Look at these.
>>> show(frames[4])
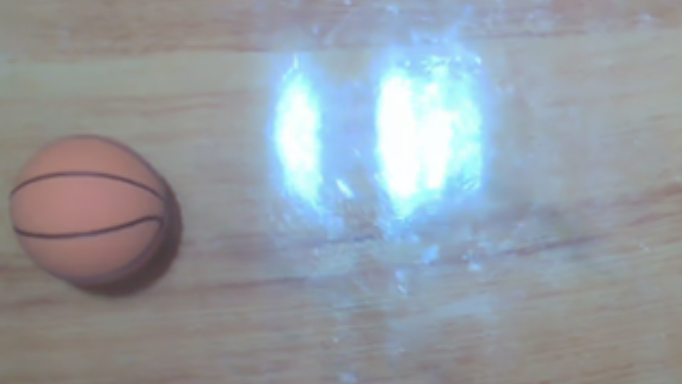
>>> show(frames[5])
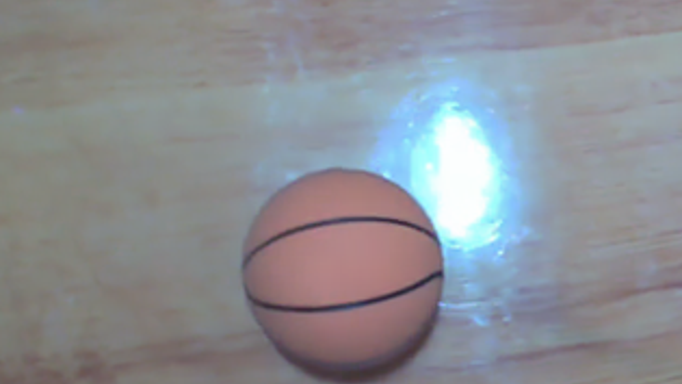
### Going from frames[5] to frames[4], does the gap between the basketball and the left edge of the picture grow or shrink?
Shrink

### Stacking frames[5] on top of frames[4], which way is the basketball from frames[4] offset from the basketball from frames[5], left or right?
Left

